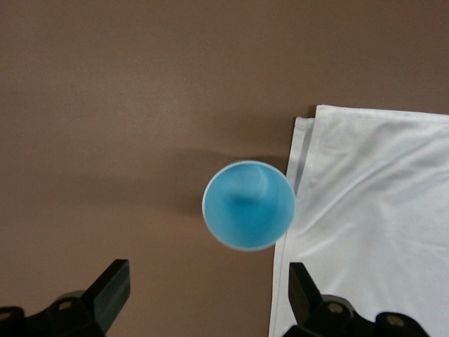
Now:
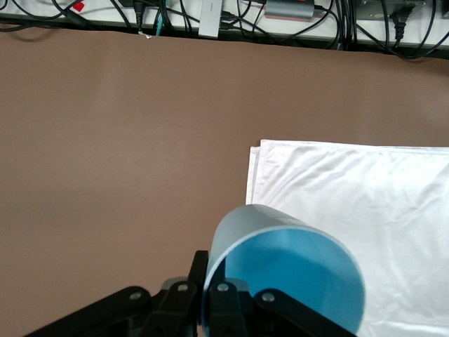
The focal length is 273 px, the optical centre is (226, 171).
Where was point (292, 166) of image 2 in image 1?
[370, 156]
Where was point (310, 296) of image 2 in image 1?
out of view
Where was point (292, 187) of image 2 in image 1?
[365, 193]
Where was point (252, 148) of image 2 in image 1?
[298, 120]
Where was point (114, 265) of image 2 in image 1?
hidden
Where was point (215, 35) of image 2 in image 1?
out of view
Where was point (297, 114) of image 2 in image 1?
[390, 56]
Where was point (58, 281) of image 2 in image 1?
out of view
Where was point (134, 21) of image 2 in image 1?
out of view
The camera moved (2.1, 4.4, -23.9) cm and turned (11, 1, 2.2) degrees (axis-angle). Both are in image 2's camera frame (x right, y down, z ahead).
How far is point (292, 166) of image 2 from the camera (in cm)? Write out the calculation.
In image 1: (370, 156)
Lens distortion: small
With the camera's turn undone = (370, 156) rotated by (-11, -1, -2.2) degrees = (365, 203)
Disparity in x = 365 - 292 = 73 px
Pixels from centre = 365 - 226 = 139 px
Depth = (focal length * move right - pixels from centre * move ahead) / disparity = (273 * 2.1 - 139 * (-23.9)) / 73 = (573.3 - (-3322.1)) / 73 = 3895.4 / 73 = 53.4 cm
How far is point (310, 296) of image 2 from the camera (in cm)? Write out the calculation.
In image 1: out of view, so can't triangulate
Estimated depth ≈ 17.2 cm
